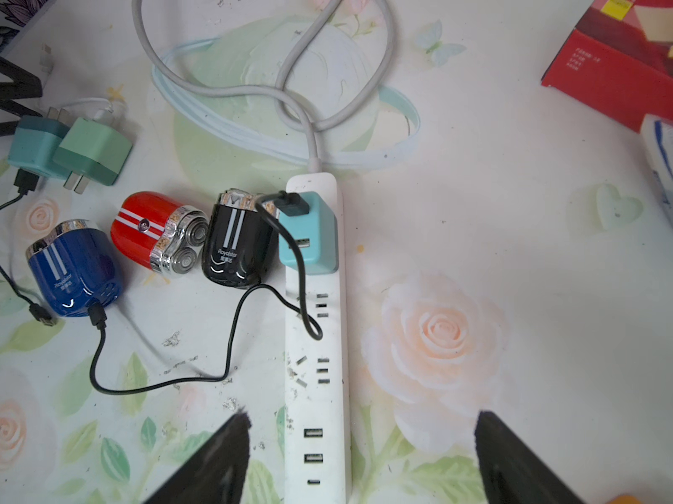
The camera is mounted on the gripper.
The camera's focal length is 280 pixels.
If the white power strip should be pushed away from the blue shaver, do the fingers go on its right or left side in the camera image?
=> left
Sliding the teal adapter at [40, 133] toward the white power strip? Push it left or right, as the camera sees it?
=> right
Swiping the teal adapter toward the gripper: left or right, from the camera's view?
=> right
